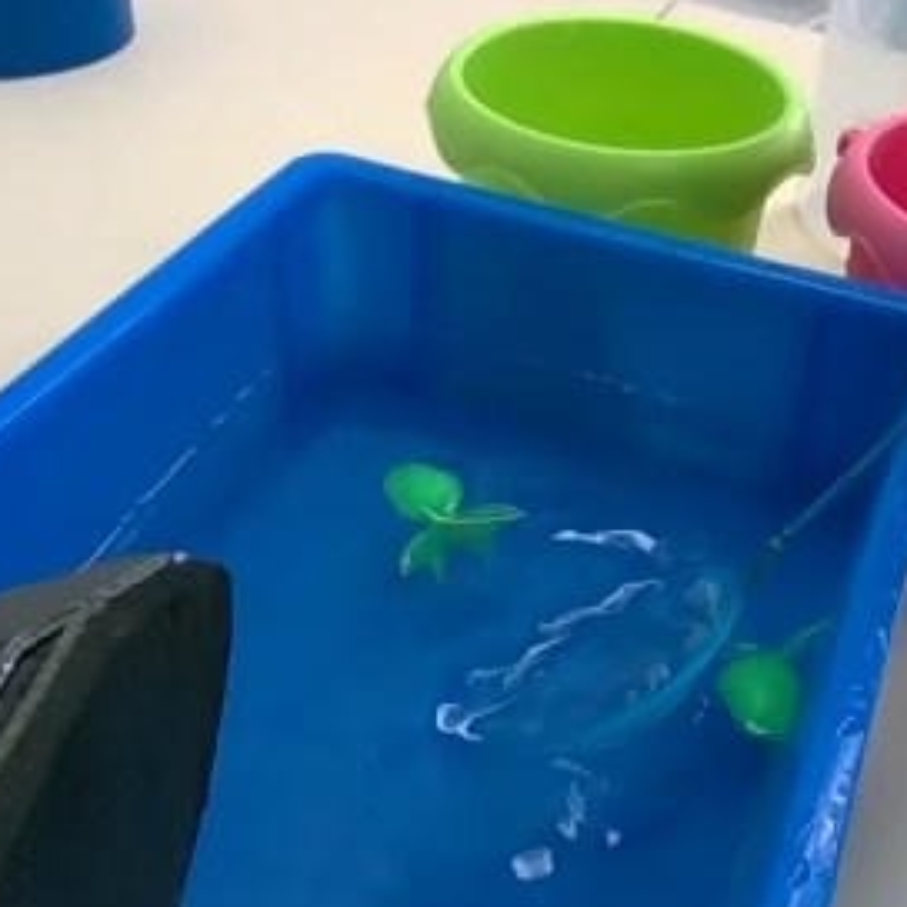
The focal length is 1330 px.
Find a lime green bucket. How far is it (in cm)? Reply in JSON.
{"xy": [635, 121], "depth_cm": 45.0}
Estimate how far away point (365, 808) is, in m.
0.27
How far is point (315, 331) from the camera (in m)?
0.38
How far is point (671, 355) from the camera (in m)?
0.35
